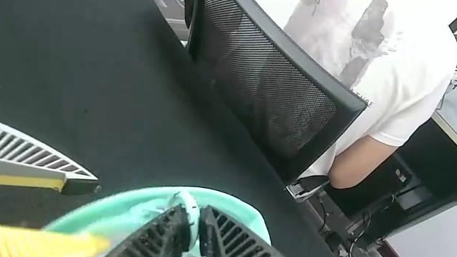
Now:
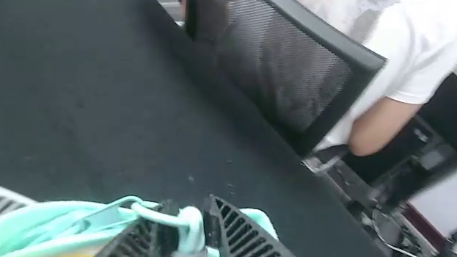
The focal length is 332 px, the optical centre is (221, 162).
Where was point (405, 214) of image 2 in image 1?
[380, 250]
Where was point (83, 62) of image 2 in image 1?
[88, 68]
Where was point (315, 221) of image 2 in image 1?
[292, 245]
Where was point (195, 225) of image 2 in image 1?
moved
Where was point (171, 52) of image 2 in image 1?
[173, 69]
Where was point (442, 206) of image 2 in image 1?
[416, 247]
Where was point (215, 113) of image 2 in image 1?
[208, 131]
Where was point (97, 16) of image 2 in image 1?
[106, 27]
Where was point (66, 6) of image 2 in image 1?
[77, 14]
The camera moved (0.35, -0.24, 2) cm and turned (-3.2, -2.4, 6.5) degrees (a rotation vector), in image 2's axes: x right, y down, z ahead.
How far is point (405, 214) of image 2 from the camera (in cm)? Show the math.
In image 1: (380, 250)
Lens distortion: small
Without the rotation = (380, 250) rotated by (3.2, 2.4, -6.5) degrees = (404, 213)
Shift in x = 404 - 405 = -1 px, too small to triangulate
Depth ~ 174.0 cm
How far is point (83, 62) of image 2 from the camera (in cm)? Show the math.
In image 1: (88, 68)
Lens distortion: small
Without the rotation = (88, 68) rotated by (3.2, 2.4, -6.5) degrees = (91, 64)
Shift in x = 91 - 83 = 8 px, too small to triangulate
Depth ~ 48.7 cm
